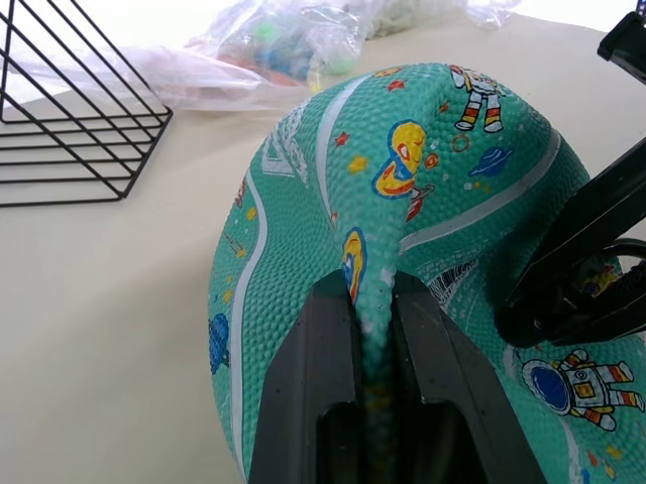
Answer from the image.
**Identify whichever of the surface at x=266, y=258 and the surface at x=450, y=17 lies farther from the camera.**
The surface at x=450, y=17.

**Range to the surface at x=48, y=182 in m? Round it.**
0.35 meters.

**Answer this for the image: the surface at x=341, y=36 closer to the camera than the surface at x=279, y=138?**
No.

